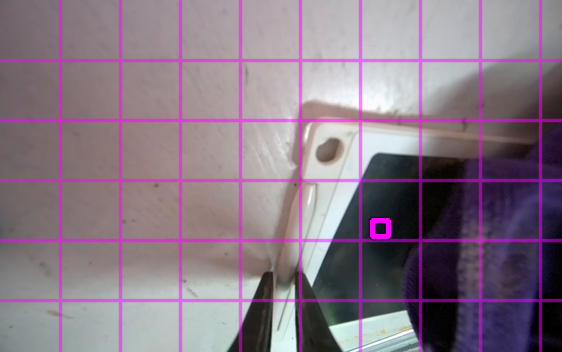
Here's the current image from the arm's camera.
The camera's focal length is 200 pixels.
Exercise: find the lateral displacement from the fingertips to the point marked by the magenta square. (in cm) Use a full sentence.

Lining my fingers up with the point marked by the magenta square takes a sideways move of 4.5cm right.

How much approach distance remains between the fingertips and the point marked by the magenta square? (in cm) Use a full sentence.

In the pointing direction, the distance still to close between the jaws and the point marked by the magenta square is 0.7cm.

